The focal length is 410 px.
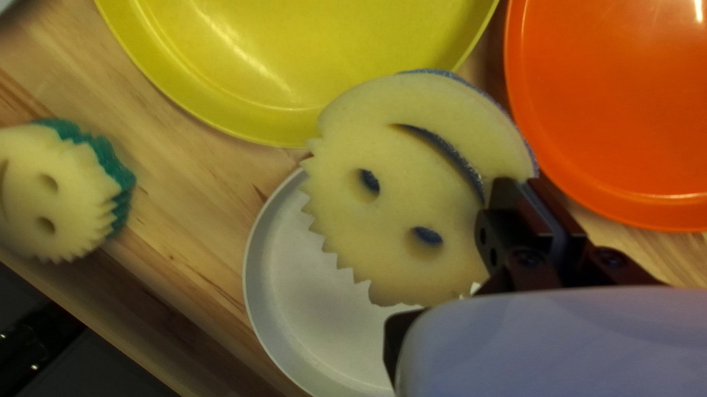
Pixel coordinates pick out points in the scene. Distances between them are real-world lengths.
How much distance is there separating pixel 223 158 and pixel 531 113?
21.7cm

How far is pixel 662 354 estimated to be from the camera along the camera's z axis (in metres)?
0.065

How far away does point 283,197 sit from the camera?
29.1cm

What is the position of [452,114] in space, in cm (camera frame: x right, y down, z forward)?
(3.5, -3.0, 14.3)

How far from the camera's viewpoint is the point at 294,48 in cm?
26.4

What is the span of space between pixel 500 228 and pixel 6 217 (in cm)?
33.8

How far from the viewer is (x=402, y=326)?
3.86 inches

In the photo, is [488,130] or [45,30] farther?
[45,30]

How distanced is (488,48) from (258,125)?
0.156 metres

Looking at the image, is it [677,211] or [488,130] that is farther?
[677,211]

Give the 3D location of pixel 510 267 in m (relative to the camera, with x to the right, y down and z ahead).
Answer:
(0.042, 0.018, 0.107)

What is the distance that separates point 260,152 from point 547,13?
0.674ft

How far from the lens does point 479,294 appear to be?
10.3 cm

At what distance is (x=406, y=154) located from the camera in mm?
154

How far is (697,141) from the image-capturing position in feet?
0.857

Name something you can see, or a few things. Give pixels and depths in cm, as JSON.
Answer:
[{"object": "round sponge", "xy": [400, 193], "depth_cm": 16.2}, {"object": "pale plate", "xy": [316, 337], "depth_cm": 34.6}]

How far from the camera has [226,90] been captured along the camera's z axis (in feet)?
0.908

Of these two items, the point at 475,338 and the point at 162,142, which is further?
the point at 162,142
